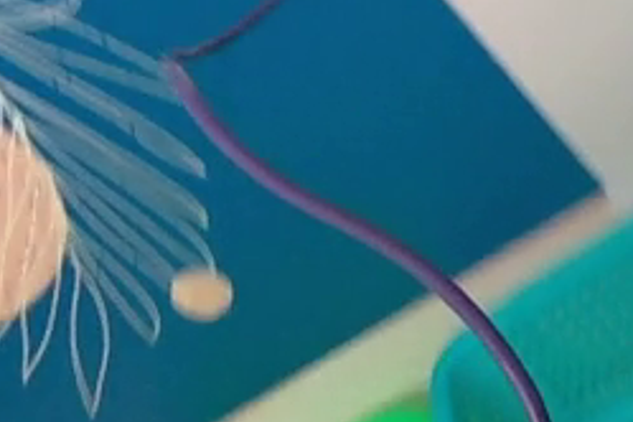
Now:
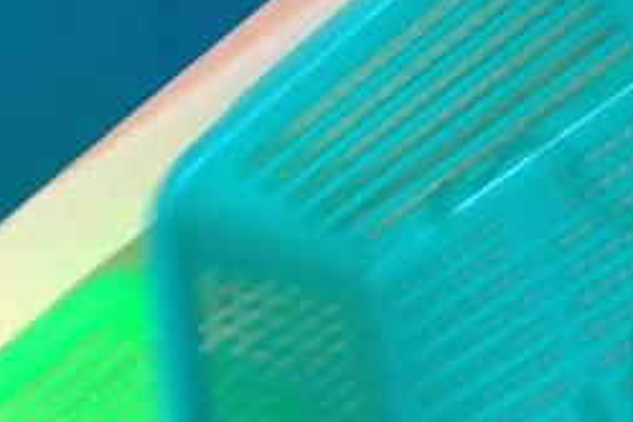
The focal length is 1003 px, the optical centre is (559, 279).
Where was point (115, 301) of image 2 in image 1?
out of view
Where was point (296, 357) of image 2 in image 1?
out of view
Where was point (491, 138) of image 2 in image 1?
out of view
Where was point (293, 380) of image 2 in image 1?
out of view
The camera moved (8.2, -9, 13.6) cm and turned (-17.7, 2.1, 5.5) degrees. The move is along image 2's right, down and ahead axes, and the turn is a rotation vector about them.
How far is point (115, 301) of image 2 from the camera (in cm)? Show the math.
Same point in image 1: out of view, so can't triangulate
Depth by eye ≈ 46.9 cm
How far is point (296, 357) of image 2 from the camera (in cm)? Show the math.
Same point in image 1: out of view, so can't triangulate
Depth by eye ≈ 44.9 cm
